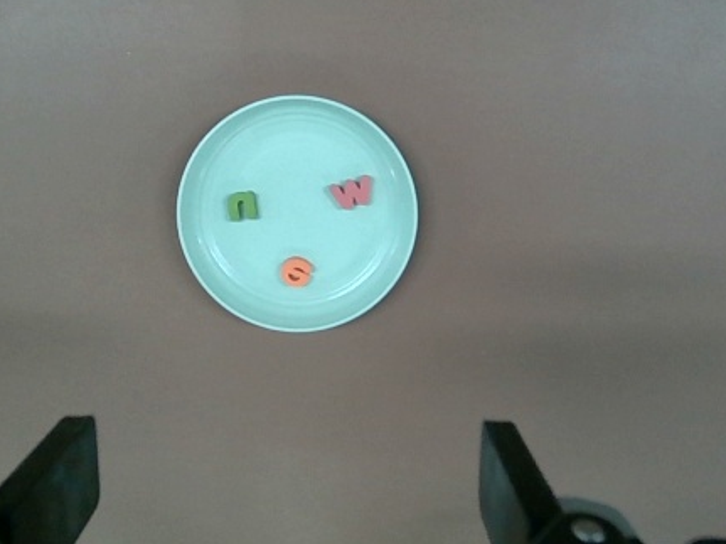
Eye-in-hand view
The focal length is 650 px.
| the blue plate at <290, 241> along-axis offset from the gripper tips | 398 mm |
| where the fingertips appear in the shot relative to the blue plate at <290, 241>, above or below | Below |
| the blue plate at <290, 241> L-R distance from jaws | Left by 26 mm |
